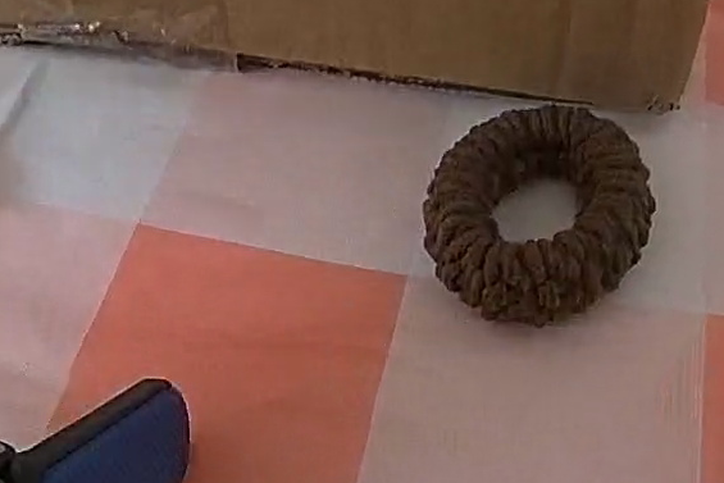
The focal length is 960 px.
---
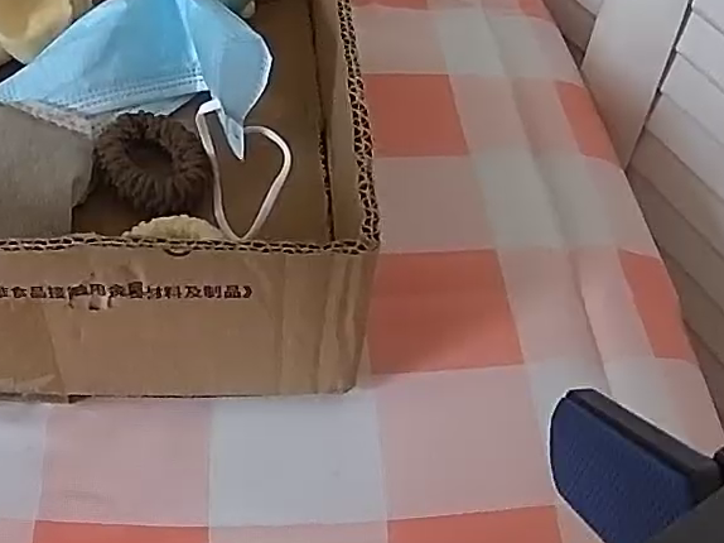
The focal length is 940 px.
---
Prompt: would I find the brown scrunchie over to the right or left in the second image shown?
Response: left

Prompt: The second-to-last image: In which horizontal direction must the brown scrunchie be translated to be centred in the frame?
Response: left

